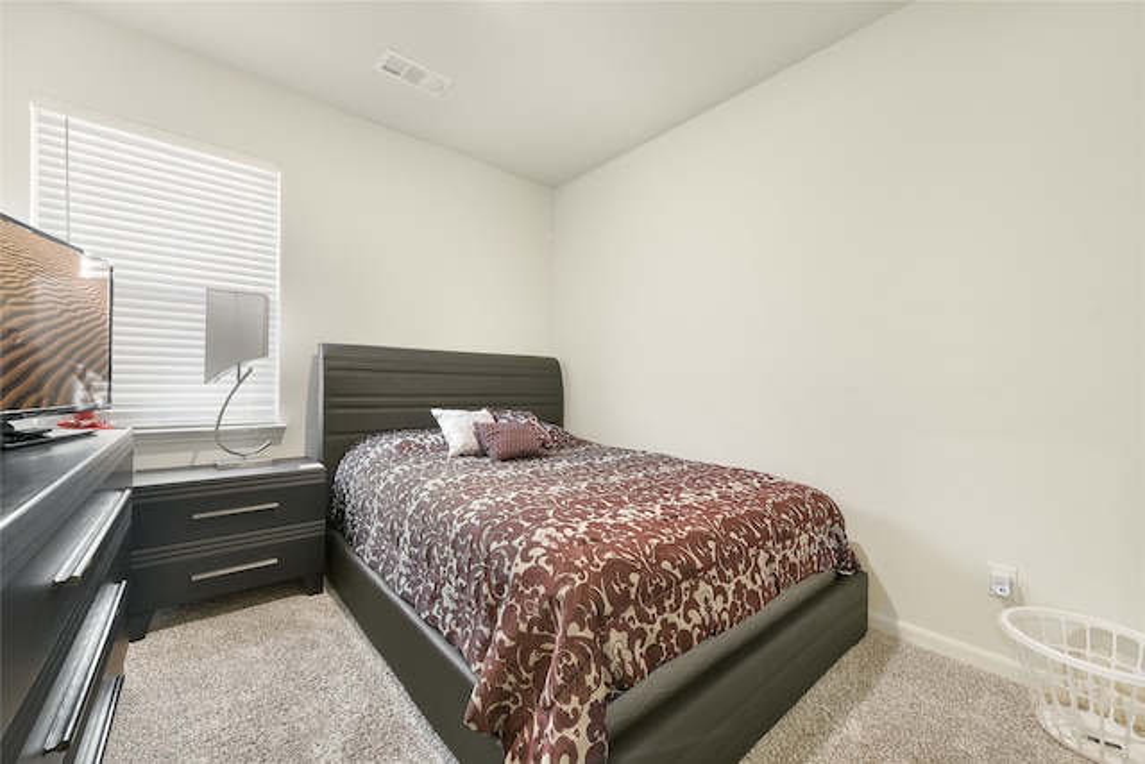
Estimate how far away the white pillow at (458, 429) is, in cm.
257.6
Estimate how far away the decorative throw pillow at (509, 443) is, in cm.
251.4
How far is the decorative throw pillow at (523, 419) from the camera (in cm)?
289.8
